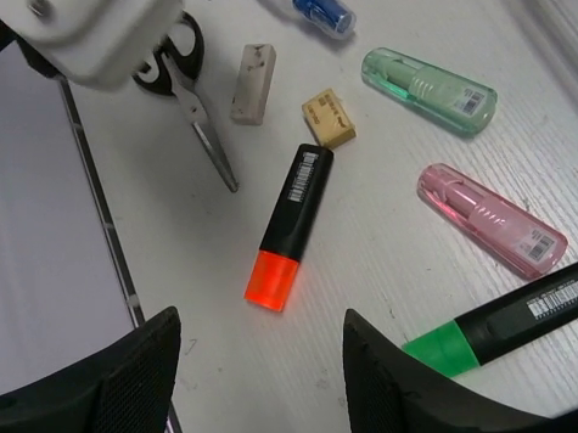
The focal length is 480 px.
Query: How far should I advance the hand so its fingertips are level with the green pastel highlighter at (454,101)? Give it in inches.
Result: 6.4 inches along the approach axis.
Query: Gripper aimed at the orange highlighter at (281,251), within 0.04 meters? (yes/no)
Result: No
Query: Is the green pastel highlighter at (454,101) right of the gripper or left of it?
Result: right
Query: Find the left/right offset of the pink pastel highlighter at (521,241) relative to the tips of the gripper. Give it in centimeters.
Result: About 13.0 centimeters right.
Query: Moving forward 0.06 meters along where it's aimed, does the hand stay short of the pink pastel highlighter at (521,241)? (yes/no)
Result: Yes
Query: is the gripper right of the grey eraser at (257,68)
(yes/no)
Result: Yes
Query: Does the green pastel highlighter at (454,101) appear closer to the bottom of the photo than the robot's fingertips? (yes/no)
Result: No.
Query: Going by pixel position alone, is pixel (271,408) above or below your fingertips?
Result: Pixel (271,408) appears below the fingertips in the shot.
